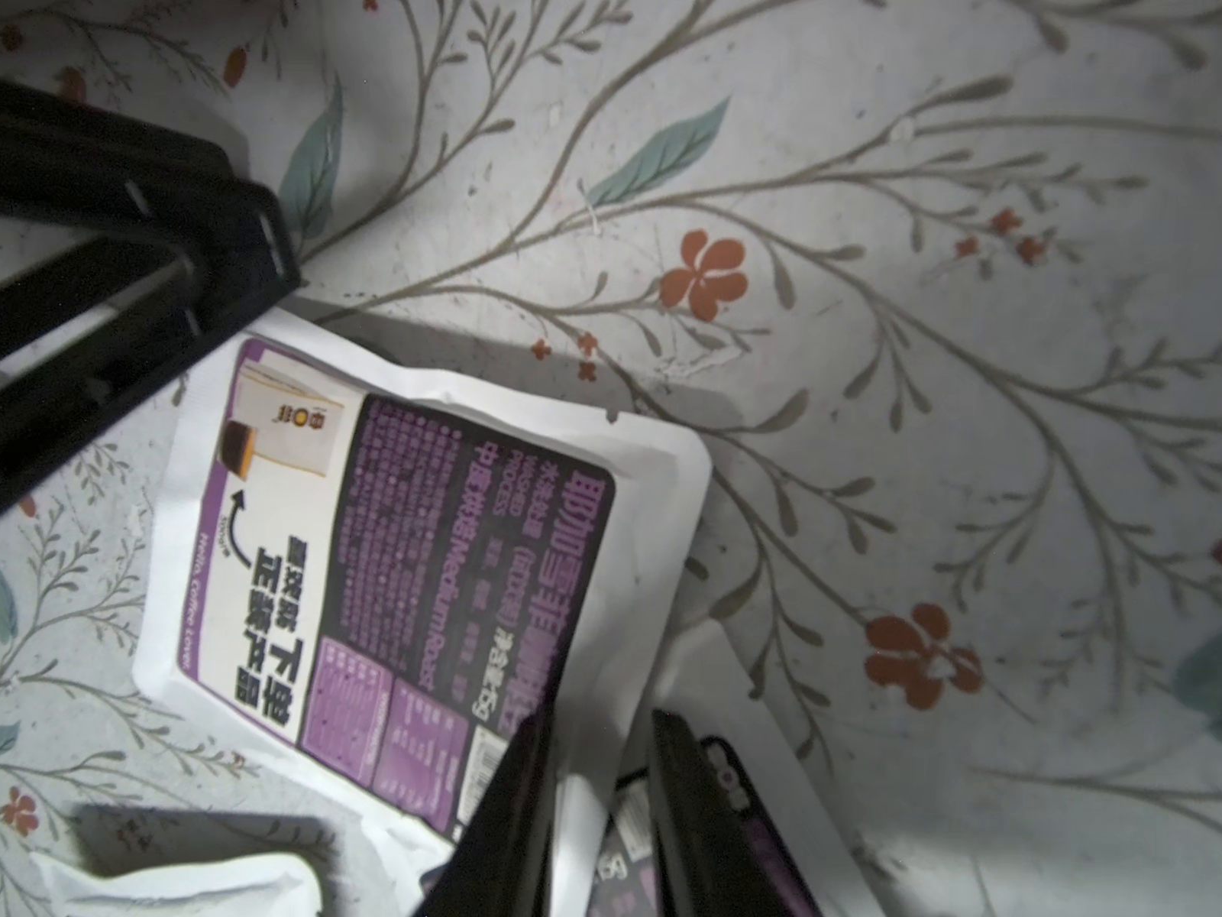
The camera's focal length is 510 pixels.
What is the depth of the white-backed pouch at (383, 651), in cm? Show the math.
Actual span ~ 9.8 cm
Endpoints: (340, 802), (463, 376)
Span in pixels = sqrt((463 - 340)**2 + (802 - 376)**2) = 443 px
Distance from the camera = focal length * actual span / span in pixels = 510 * 9.8 / 443 = 11.3 cm
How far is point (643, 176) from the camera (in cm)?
9.8
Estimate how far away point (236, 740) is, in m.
0.130
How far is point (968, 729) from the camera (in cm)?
9.2
